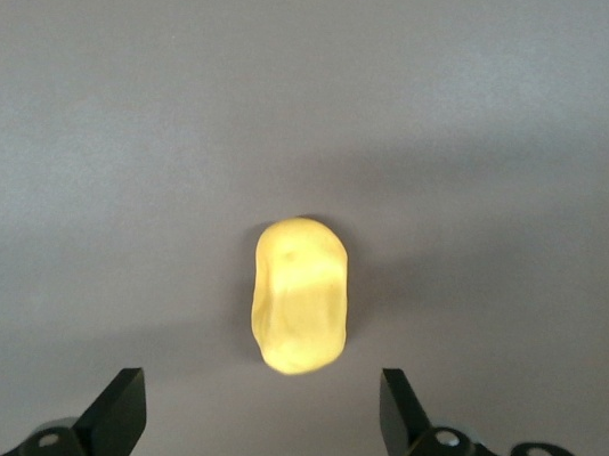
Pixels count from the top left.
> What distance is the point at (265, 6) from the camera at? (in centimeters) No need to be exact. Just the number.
27
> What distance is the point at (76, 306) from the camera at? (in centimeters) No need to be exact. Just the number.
28
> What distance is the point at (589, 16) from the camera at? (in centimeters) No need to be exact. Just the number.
28
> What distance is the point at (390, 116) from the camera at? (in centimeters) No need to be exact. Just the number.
28
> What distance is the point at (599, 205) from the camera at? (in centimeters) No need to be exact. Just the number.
29
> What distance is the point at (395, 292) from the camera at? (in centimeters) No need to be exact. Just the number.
29
